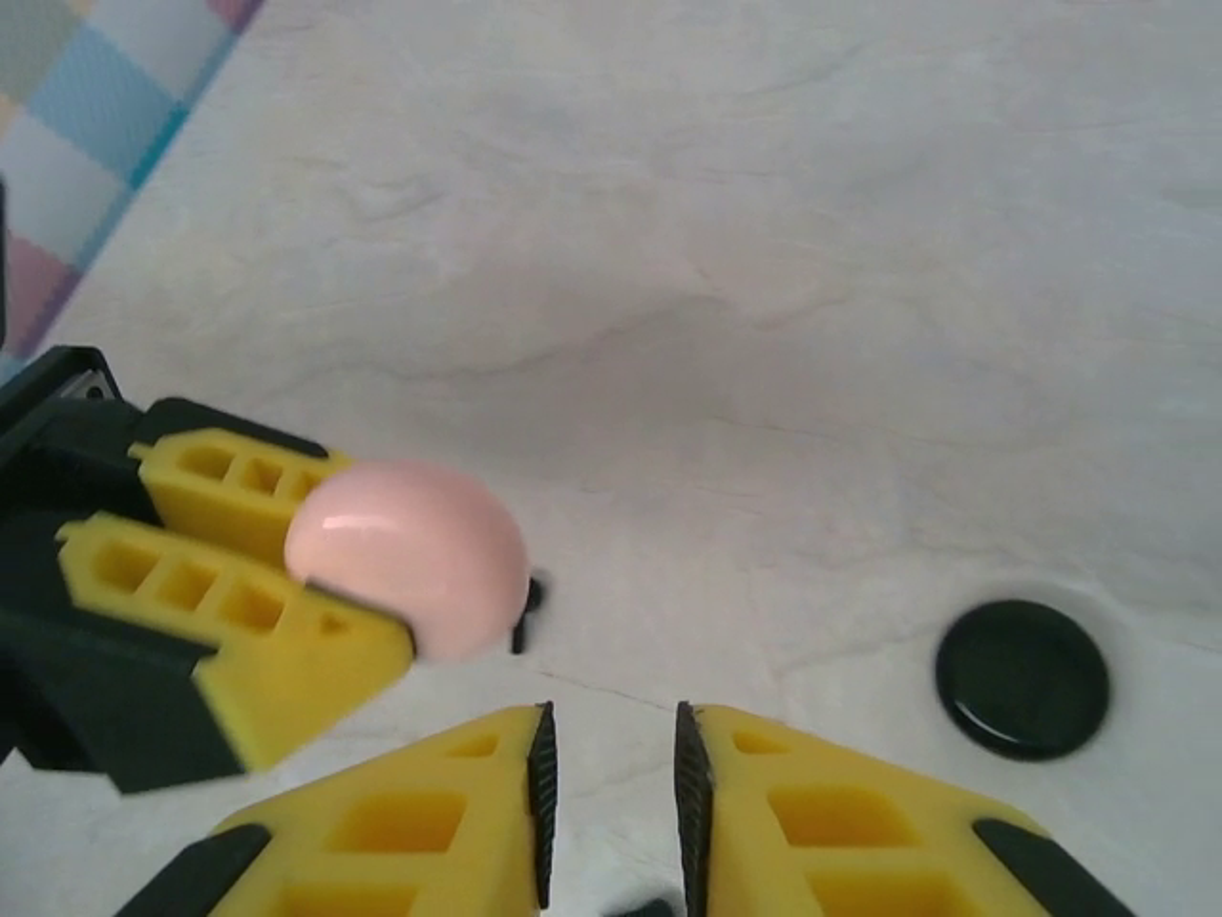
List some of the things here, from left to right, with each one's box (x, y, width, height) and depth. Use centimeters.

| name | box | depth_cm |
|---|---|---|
| pastel checkered cloth | [0, 0, 262, 355] | 61.8 |
| small black object | [510, 575, 38, 80] | 32.2 |
| black round lid | [936, 600, 175, 160] | 22.7 |

